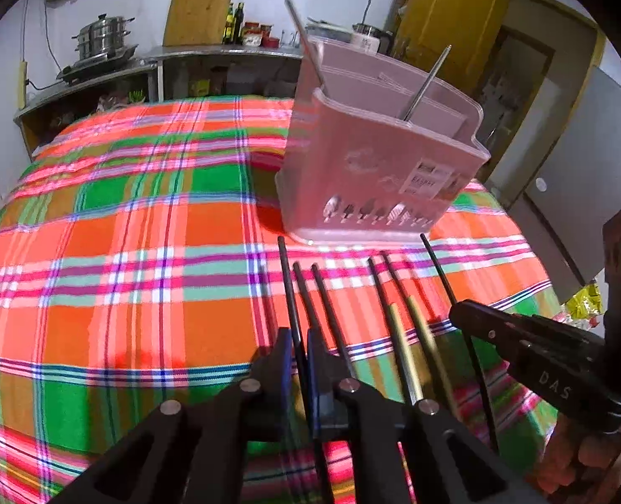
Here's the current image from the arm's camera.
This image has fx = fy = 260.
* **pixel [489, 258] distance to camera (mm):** 249
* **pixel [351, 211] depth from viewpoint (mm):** 187
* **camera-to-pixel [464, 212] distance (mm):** 293
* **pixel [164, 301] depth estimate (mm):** 138
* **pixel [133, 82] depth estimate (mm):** 706
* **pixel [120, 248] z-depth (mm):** 150
